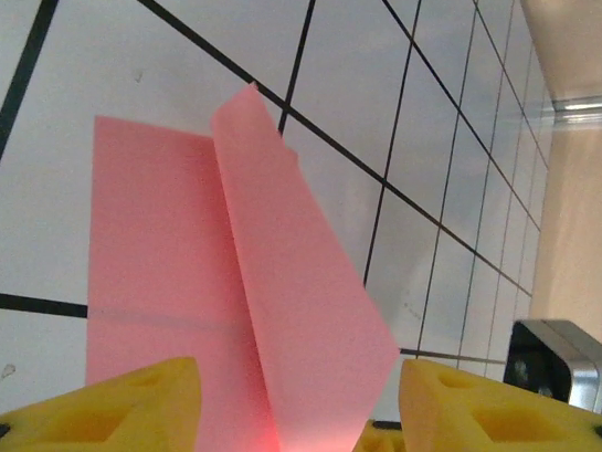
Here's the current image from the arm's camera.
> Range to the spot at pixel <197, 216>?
Roughly 6.4 inches.
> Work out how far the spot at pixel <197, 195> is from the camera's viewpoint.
Roughly 6.3 inches.
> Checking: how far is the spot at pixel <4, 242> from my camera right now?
Roughly 4.4 inches.
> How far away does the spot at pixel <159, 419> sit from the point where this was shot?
Roughly 2.7 inches.
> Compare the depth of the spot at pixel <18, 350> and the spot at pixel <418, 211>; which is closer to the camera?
The spot at pixel <18, 350>.
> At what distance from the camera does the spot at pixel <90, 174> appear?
Roughly 5.1 inches.
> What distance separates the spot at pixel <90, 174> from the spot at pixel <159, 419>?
Roughly 3.4 inches.
